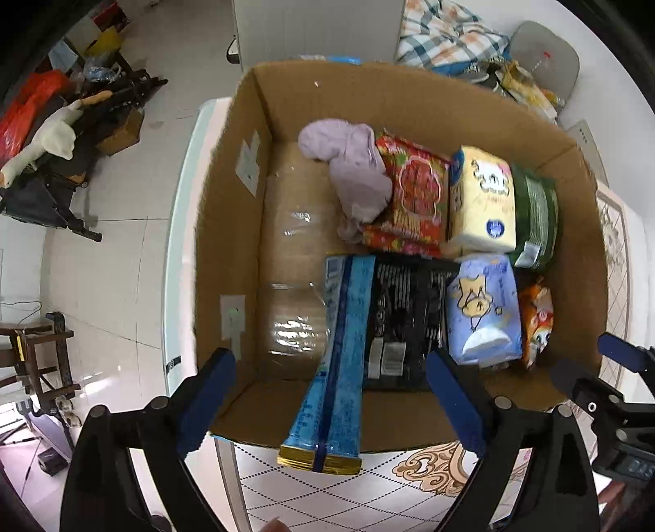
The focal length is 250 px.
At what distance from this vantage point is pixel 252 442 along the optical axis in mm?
107

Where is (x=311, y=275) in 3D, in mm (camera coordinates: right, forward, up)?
(-16, 217, 3)

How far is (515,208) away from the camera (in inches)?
7.36

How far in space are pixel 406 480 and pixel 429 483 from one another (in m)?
0.036

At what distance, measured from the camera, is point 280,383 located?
0.661 feet

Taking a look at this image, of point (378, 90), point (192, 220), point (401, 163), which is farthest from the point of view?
point (192, 220)

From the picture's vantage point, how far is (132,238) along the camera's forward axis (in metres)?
0.915

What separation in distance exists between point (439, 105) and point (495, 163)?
7.8cm

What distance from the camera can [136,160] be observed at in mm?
933

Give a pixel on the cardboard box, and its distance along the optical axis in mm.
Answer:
(229, 228), 155 mm

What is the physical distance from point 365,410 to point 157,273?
1.090m

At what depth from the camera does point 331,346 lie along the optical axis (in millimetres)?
137

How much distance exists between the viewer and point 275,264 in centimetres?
21.7

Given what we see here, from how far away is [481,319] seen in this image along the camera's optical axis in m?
0.190

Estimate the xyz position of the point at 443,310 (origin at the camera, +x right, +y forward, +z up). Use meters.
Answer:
(0.094, 0.190, -0.027)

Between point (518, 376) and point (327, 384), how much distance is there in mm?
198

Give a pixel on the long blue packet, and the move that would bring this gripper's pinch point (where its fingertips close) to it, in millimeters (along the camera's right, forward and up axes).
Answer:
(337, 356), offset (5, 4, -8)

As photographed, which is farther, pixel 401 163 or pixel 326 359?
pixel 401 163

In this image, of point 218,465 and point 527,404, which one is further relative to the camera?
point 218,465
